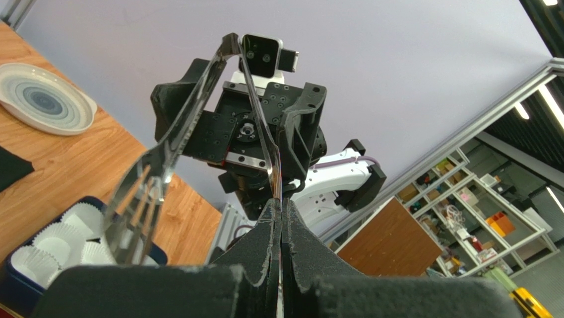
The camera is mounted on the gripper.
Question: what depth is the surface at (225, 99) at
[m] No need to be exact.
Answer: The camera is 0.34 metres from the surface at (225, 99).

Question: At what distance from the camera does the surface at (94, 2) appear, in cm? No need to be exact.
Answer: The depth is 79 centimetres.

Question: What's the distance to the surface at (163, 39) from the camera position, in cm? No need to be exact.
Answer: The camera is 82 centimetres from the surface at (163, 39).

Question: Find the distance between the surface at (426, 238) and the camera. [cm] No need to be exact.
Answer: Looks like 268 centimetres.

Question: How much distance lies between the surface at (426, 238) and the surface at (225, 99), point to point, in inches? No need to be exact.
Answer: Approximately 109 inches.

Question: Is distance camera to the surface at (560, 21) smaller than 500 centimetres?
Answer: Yes

